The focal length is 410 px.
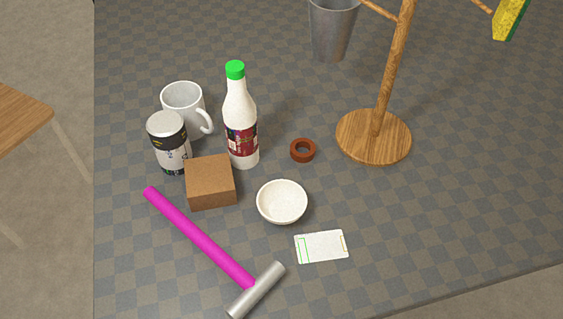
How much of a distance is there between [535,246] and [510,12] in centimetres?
39.7

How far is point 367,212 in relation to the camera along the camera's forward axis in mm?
741

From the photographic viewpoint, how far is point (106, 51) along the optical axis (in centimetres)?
103.5

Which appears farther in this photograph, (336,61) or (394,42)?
(336,61)

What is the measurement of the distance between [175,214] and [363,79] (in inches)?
21.52

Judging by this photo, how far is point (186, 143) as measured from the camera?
0.748 metres

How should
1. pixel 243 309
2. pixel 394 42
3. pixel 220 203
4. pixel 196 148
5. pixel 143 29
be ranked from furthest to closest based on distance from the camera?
pixel 143 29 → pixel 196 148 → pixel 220 203 → pixel 394 42 → pixel 243 309

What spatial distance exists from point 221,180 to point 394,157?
0.343 meters

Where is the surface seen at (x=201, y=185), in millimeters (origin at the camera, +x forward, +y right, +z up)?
(716, -141, -46)

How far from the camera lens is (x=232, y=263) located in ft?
2.137

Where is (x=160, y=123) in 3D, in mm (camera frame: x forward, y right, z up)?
(711, -212, 63)

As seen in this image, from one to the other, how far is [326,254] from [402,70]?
0.536m

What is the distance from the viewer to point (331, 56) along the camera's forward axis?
0.731 m

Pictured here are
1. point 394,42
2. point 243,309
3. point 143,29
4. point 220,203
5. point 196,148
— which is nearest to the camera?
point 243,309

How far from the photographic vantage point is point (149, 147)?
83.6 cm

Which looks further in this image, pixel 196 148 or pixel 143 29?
pixel 143 29

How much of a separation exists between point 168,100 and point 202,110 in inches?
3.74

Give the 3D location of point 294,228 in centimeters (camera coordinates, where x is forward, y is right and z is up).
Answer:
(72.1, 2.3, -12.2)

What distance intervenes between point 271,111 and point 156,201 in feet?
1.066

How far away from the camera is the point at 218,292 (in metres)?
0.648

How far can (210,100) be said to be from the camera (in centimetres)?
92.4

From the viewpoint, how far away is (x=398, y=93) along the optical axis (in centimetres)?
94.3
